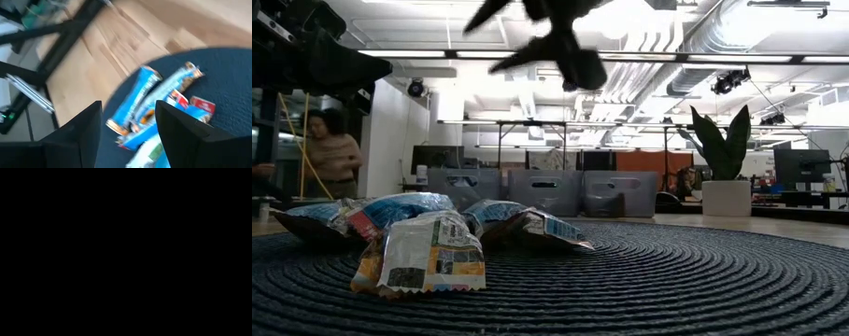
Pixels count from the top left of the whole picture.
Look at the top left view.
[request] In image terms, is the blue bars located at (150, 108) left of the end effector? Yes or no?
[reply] No.
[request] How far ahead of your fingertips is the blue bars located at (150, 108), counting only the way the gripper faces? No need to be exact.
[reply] Around 0.12 m.
